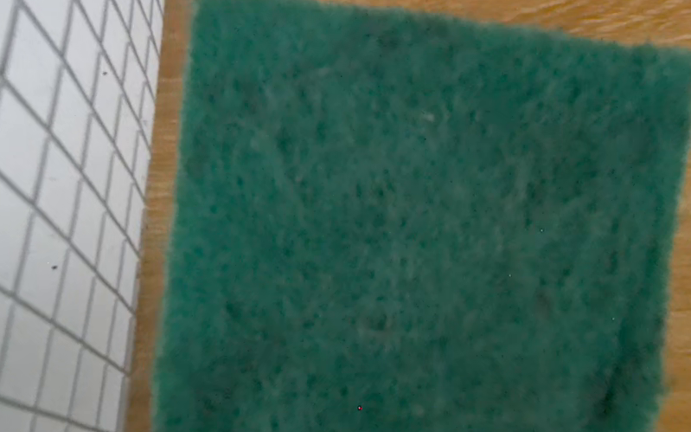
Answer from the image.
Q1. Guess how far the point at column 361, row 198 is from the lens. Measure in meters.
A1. Close to 0.076 meters.

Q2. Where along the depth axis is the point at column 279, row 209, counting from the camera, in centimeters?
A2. I'd estimate 7.6 centimeters.

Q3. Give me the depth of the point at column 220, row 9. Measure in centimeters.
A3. The camera is 8.0 centimeters from the point at column 220, row 9.

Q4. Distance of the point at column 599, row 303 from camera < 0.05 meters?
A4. no

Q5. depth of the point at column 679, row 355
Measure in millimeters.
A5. 127 millimeters or so.

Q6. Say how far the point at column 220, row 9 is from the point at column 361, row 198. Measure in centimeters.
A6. Close to 3.0 centimeters.

